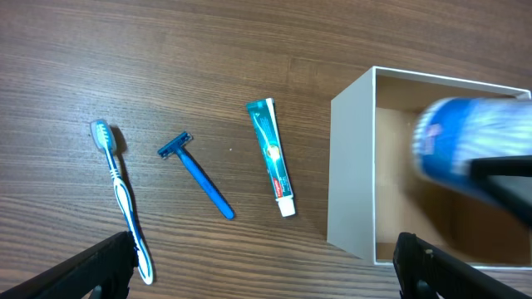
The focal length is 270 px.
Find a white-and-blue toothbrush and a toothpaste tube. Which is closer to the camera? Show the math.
White-and-blue toothbrush: at (102, 134), depth ≈ 28.6 cm
Toothpaste tube: at (261, 111), depth ≈ 33.3 cm
Depths: 28.6 < 33.3
Closer to the camera: white-and-blue toothbrush
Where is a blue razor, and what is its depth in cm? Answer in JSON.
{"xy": [172, 148], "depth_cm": 30.7}
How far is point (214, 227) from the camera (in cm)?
31.2
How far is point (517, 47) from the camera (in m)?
0.429
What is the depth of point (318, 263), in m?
0.325
